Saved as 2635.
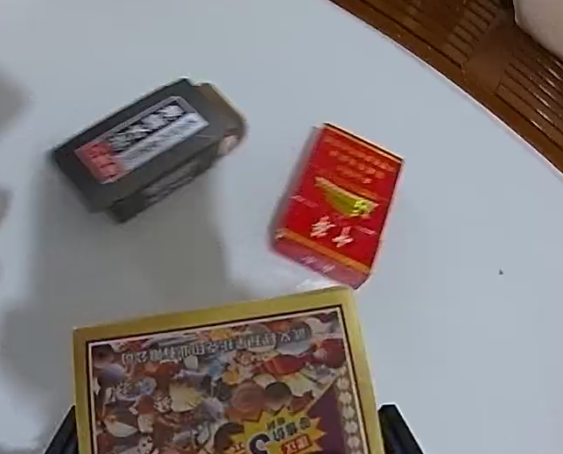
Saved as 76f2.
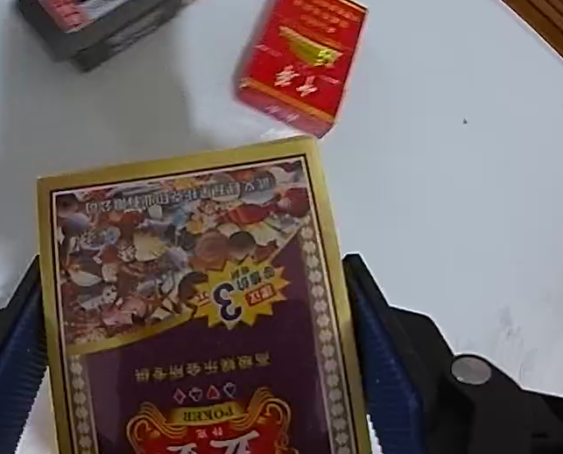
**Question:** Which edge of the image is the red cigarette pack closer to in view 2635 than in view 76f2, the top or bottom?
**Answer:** bottom

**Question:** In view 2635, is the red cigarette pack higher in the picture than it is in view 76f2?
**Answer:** no

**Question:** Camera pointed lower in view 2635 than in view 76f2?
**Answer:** no

